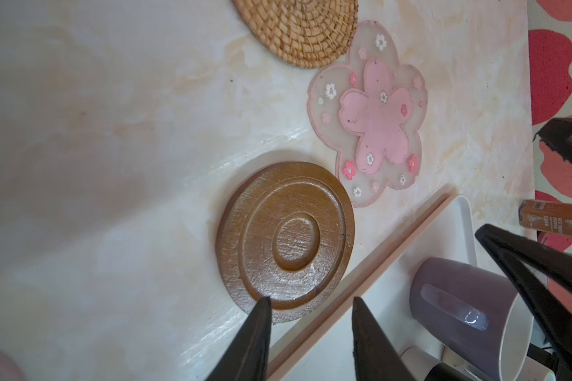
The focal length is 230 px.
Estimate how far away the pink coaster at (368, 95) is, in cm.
22.5
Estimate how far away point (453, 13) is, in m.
0.27
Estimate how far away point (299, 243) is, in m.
0.17
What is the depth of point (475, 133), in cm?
32.5
